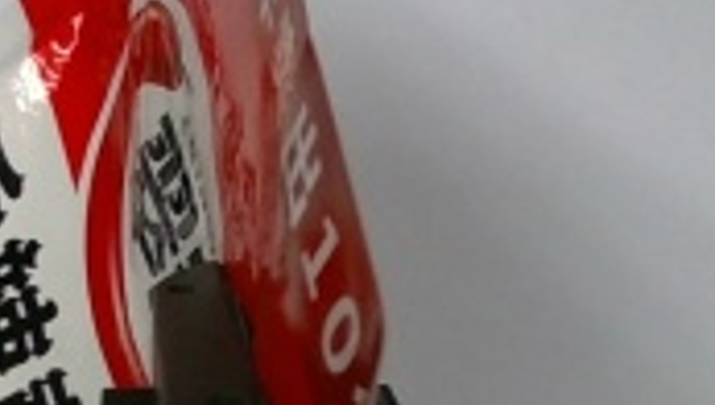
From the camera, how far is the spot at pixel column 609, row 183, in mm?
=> About 241 millimeters
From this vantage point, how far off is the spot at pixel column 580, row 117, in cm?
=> About 24.9 centimeters
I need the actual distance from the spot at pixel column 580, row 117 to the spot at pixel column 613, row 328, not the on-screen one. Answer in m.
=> About 0.057 meters
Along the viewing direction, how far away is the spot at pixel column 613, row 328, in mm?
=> About 223 millimeters
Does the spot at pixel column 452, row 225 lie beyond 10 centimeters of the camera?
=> Yes
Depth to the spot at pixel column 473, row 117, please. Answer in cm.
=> About 24.8 centimeters
